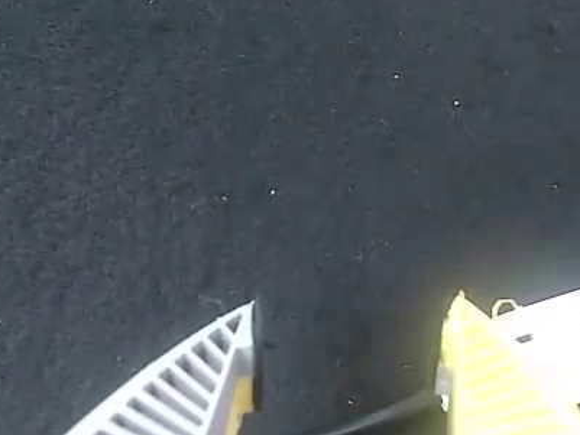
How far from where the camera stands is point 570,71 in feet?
0.80

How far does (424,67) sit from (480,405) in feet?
0.55

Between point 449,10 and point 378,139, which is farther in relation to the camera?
point 449,10

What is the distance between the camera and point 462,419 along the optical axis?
0.312ft

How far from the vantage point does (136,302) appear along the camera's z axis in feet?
0.64

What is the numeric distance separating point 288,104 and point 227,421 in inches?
5.77

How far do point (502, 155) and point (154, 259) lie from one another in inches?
4.81

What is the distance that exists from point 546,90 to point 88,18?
0.545 ft

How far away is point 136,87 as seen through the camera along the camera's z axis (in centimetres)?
22.7

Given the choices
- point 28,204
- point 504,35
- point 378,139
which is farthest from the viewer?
point 504,35

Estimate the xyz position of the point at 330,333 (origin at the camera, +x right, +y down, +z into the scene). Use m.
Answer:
(0.012, 0.034, 0.194)

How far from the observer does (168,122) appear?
22.1 centimetres

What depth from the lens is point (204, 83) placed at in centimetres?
23.0

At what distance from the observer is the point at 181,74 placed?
231 mm

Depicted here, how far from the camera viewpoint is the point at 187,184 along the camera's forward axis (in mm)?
212

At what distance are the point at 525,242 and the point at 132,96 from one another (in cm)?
13.9

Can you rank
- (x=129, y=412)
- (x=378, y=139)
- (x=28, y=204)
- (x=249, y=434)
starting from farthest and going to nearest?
(x=378, y=139) → (x=28, y=204) → (x=249, y=434) → (x=129, y=412)

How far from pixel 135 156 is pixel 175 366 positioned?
124 mm

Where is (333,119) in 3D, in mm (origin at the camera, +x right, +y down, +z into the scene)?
(15, -34, 227)

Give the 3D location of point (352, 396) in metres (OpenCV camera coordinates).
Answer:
(0.018, 0.051, 0.186)

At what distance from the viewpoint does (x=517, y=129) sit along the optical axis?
230mm

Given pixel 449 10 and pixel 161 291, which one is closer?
pixel 161 291
